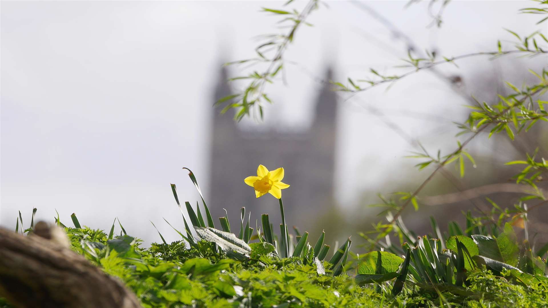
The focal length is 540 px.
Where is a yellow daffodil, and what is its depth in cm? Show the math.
Location: (267, 182)
Endpoints: (244, 180), (288, 185)
Size in the image = sqrt((288 - 244)^2 + (185 - 180)^2) = 44 px
Real size ≈ 7.7 cm
Distance = focal length * real size / size in the image = 540 * 7.7 / 44 = 94.5 cm
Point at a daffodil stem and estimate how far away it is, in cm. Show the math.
Location: (285, 233)
Endpoints: (280, 198), (286, 257)
Size in the image = sqrt((286 - 280)^2 + (257 - 198)^2) = 59 px
Real size ≈ 9.9 cm
Distance = focal length * real size / size in the image = 540 * 9.9 / 59 = 90.6 cm
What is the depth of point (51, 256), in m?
0.544
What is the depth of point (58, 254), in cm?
54.8
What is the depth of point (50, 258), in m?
0.543
